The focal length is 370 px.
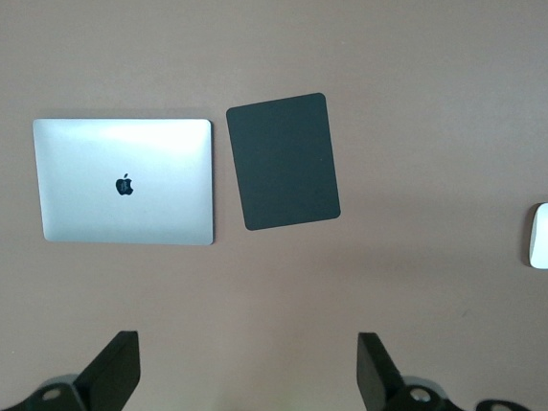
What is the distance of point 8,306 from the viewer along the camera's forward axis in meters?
0.678

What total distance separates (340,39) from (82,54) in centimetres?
41.8

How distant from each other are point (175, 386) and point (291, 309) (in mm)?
270

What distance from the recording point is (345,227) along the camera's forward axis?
0.634 meters

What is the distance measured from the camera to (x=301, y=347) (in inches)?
26.42

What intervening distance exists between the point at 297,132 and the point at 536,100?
384 millimetres

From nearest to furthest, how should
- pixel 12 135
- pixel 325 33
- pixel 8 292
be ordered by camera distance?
pixel 325 33
pixel 12 135
pixel 8 292

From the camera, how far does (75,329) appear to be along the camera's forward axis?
68.1cm

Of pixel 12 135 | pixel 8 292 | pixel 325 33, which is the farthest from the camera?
pixel 8 292

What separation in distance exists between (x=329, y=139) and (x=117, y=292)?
46.3 cm

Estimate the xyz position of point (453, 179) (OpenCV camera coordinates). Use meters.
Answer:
(0.298, -0.043, 0.616)

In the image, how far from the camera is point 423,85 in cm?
59.4

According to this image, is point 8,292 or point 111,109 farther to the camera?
point 8,292

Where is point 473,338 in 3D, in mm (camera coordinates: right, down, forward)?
(357, 238, 658)

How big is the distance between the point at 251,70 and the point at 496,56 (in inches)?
15.21

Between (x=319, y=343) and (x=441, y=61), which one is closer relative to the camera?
(x=441, y=61)

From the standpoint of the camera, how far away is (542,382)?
2.188ft

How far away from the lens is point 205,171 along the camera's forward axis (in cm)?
62.0

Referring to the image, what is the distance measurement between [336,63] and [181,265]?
429 millimetres

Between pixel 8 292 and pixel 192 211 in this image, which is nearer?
pixel 192 211

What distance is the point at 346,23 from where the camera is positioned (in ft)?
1.914

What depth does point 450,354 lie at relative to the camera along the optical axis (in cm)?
66.4

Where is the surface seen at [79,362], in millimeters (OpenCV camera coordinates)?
(-370, 298, 691)
